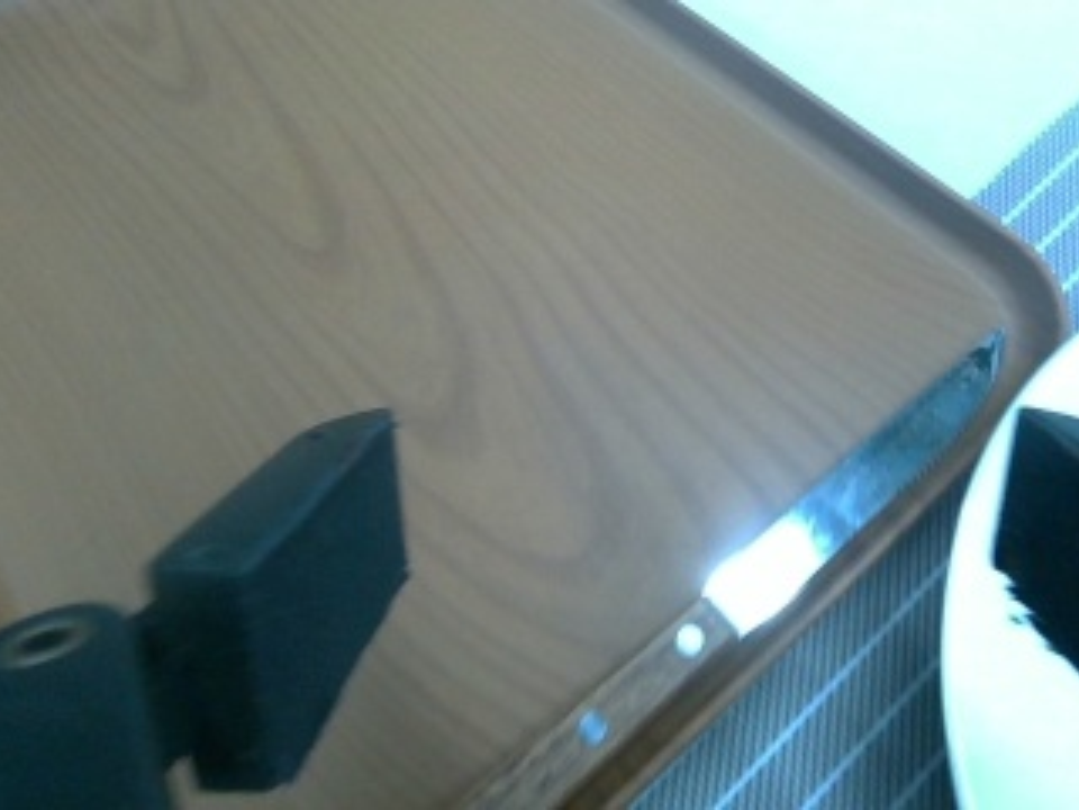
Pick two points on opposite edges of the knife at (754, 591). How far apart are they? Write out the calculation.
Actual span ≈ 1.6 cm
Endpoints: (726, 558), (772, 612)
Span in the image = sqrt((772 - 726)^2 + (612 - 558)^2) = 71 px
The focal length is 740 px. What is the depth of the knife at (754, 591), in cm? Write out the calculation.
Distance from the camera = focal length * actual span / span in the image = 740 * 1.6 / 71 = 16.7 cm
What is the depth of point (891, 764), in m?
0.158
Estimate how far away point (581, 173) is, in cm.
23.1
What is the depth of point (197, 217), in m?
0.234
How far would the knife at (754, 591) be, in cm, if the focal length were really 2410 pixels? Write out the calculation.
Distance from the camera = focal length * actual span / span in the image = 2410 * 1.6 / 71 = 54.3 cm
